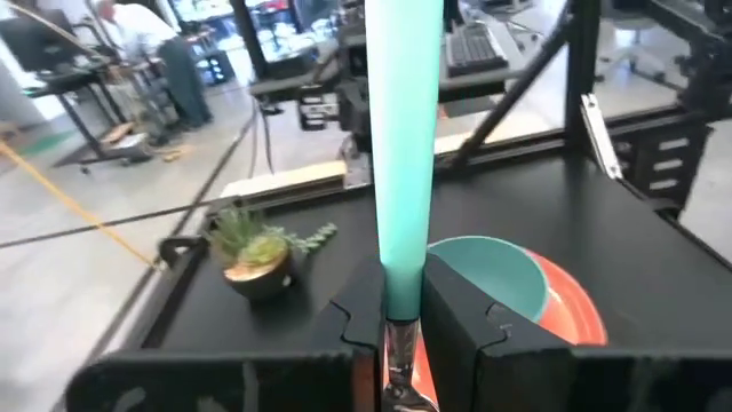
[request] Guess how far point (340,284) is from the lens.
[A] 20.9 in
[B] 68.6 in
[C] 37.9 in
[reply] [A]
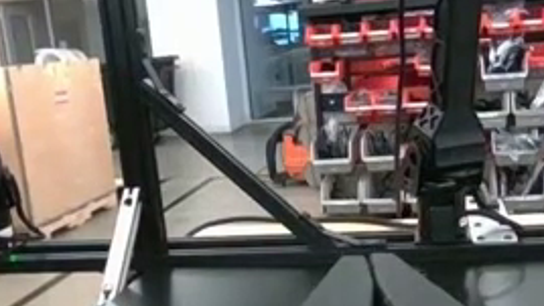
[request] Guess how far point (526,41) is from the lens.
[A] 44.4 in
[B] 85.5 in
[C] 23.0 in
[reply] [B]
